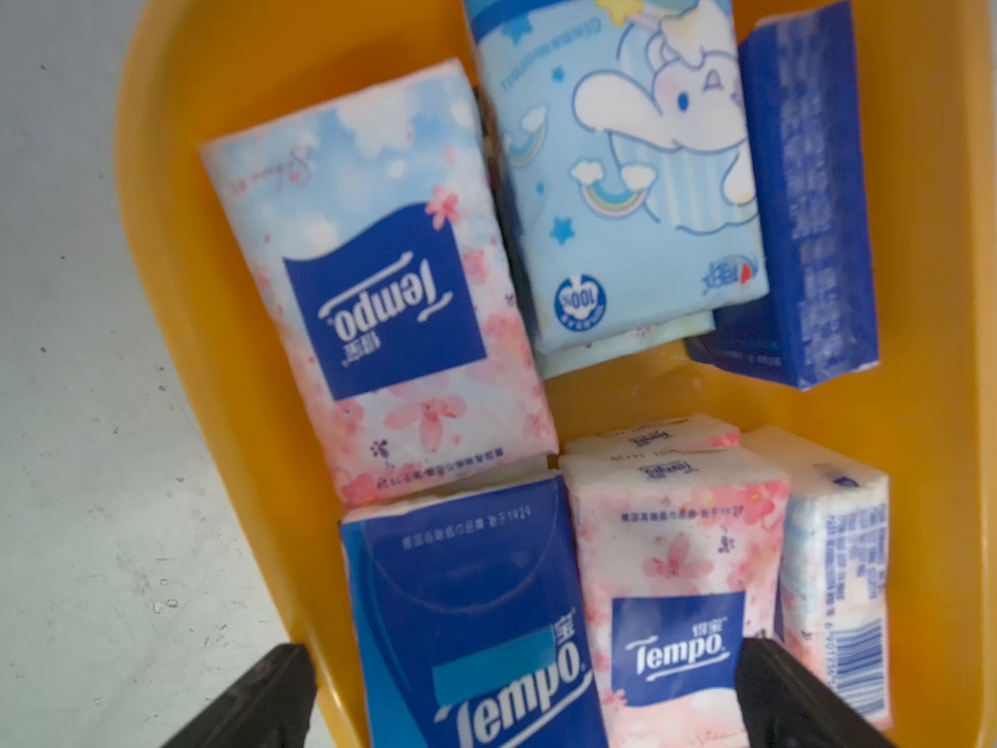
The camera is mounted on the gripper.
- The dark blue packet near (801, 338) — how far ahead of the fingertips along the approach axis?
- To be level with the dark blue packet near (801, 338), the gripper must still advance 1.2 inches.
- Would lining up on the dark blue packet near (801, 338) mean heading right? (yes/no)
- yes
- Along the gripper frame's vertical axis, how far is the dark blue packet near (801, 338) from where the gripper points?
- For the arm to point straight at the dark blue packet near (801, 338), its up/down shift in gripper coordinates is 2.2 inches up.
